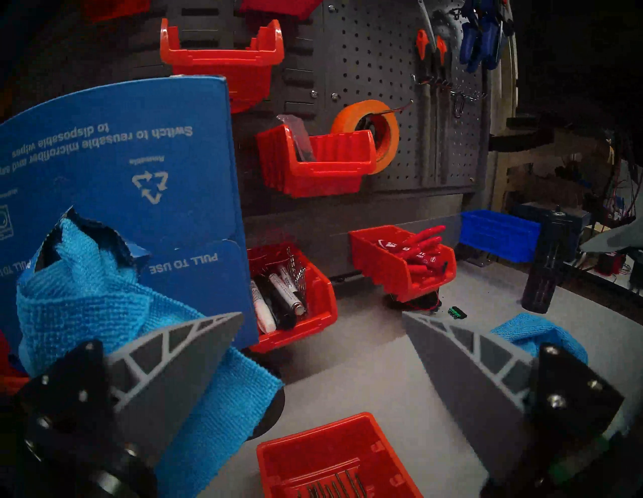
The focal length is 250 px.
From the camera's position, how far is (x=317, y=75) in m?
0.364

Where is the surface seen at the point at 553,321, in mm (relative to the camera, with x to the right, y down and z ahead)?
(461, 143, 401)

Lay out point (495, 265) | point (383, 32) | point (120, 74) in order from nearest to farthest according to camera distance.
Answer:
point (120, 74) < point (383, 32) < point (495, 265)

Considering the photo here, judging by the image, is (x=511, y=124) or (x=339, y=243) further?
(x=511, y=124)

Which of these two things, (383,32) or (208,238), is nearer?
(208,238)

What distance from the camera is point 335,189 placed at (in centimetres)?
28.0

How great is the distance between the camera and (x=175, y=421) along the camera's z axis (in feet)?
0.213

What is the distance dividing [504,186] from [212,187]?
3.376 feet

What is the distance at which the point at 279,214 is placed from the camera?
410mm

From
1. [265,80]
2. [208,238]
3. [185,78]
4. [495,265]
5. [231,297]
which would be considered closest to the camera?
[185,78]

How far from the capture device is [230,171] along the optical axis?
0.134 meters

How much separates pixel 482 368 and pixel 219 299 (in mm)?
148

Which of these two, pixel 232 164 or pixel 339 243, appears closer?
pixel 232 164

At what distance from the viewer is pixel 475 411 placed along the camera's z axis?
6.3 centimetres

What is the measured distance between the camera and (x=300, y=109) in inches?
14.61

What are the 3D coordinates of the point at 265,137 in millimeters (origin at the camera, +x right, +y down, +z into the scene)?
(-69, -141, 296)

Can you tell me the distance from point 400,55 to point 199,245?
1.685ft

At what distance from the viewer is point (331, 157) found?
1.114ft

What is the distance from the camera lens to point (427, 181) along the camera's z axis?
0.530 meters

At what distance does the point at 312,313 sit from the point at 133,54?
1.365 ft

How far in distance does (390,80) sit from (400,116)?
69 millimetres

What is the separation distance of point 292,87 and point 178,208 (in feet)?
1.063

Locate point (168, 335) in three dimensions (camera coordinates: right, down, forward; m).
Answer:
(-0.049, 0.028, 0.074)
